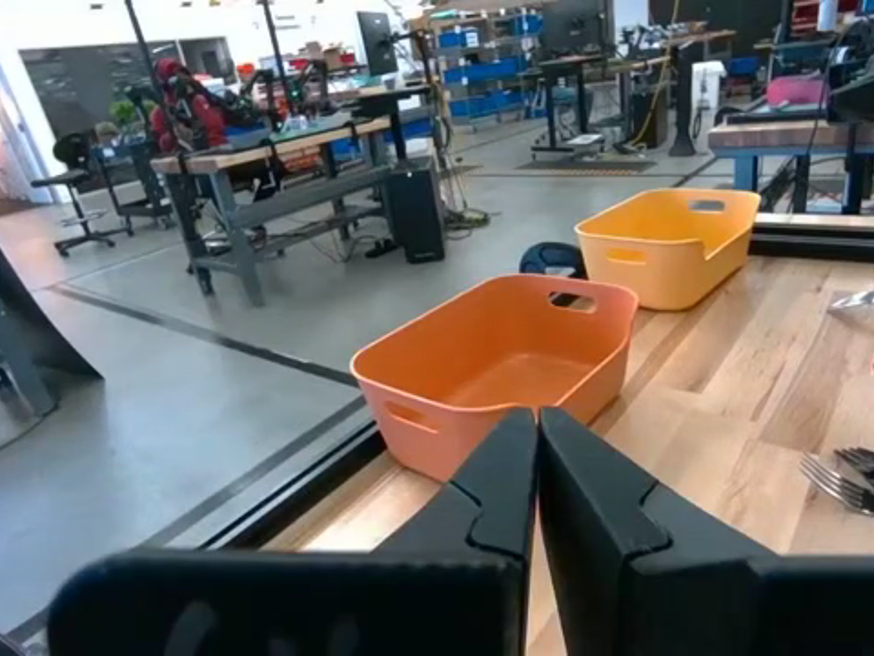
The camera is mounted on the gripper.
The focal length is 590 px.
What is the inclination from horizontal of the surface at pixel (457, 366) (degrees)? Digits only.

81

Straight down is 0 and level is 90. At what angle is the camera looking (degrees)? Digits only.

66

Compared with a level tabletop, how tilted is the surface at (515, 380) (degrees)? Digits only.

3

